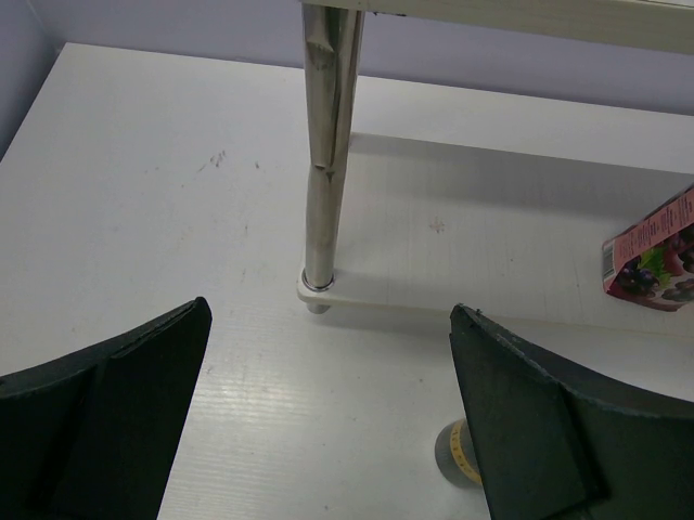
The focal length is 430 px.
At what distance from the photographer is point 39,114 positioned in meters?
0.53

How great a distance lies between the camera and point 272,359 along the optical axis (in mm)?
417

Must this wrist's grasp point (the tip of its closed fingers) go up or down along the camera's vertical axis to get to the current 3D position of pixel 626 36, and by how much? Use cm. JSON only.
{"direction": "up", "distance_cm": 9.4}

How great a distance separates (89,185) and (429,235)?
390mm

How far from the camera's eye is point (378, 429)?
1.297 feet

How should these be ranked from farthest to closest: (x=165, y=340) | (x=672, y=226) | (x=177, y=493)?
1. (x=177, y=493)
2. (x=672, y=226)
3. (x=165, y=340)

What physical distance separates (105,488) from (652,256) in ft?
1.32

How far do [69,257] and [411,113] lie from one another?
444 millimetres

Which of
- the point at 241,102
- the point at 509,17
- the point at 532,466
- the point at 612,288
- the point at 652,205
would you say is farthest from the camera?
the point at 241,102

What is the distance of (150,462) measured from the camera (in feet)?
0.35

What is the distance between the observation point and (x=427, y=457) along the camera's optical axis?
388mm

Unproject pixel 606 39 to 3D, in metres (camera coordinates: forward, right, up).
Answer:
(0.143, 0.089, 0.076)

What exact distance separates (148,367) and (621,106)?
71.7cm

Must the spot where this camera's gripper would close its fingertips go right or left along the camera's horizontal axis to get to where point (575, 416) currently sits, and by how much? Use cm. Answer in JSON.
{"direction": "right", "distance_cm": 4.3}

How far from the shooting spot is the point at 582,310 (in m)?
0.39

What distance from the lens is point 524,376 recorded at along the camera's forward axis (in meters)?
0.09

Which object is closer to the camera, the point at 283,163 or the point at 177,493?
the point at 177,493

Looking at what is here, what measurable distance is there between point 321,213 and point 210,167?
0.946 ft

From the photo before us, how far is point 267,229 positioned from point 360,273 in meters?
0.14

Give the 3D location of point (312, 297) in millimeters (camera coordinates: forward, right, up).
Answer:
(380, -29, -31)

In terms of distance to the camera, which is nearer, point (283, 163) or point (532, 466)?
point (532, 466)

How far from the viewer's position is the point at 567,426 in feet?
0.23

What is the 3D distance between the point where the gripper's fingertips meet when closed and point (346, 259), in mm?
248

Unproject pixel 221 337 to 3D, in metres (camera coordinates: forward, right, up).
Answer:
(0.422, -0.123, -0.074)

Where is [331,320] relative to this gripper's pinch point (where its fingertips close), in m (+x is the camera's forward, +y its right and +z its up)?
(0.289, -0.009, -0.041)

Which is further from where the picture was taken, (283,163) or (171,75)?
(171,75)

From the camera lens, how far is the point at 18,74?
1.743ft
